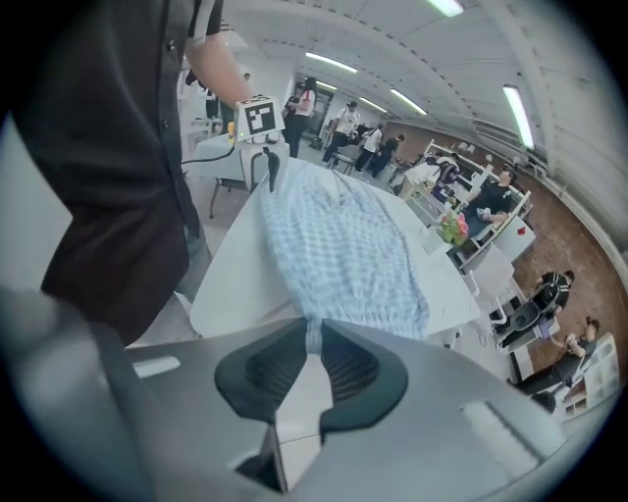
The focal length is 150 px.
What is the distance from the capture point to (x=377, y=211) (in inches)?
18.64

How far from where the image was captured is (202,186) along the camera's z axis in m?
1.444

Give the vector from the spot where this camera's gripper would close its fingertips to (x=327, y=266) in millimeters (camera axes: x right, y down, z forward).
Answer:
(22, -21, 135)

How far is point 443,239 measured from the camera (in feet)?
1.227

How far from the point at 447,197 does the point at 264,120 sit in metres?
2.141

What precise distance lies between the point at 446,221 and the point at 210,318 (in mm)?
587

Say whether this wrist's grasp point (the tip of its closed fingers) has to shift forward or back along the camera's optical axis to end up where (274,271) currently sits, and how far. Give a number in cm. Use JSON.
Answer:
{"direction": "forward", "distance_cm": 9.8}

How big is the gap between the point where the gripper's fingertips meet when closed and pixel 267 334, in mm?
37

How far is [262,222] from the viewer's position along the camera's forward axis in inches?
10.53

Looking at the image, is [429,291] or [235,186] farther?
[235,186]

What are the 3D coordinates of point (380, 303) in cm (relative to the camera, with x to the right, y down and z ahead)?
(9.5, 8.7, 20.9)

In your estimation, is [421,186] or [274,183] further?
[421,186]

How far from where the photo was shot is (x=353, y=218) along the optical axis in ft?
1.227

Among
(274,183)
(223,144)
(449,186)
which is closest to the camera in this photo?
(274,183)

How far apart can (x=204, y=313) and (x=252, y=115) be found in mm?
309

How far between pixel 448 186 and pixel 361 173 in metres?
3.357

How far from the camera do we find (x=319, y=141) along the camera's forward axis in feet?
15.999

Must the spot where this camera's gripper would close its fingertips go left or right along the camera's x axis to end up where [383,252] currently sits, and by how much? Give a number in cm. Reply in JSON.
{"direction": "right", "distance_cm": 15.1}

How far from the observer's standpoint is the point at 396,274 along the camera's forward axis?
0.901ft

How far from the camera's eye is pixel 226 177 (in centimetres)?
92.1

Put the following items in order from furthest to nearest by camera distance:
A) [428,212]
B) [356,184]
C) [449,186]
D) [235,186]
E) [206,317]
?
[428,212] → [449,186] → [235,186] → [356,184] → [206,317]

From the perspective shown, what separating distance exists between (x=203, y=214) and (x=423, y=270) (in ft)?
5.447

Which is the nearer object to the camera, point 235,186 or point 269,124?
point 269,124

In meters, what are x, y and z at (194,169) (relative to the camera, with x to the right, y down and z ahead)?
(-0.916, -0.579, 0.830)

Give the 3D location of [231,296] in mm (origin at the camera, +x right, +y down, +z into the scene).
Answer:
(-106, 60, 159)

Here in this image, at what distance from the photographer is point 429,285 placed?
304mm
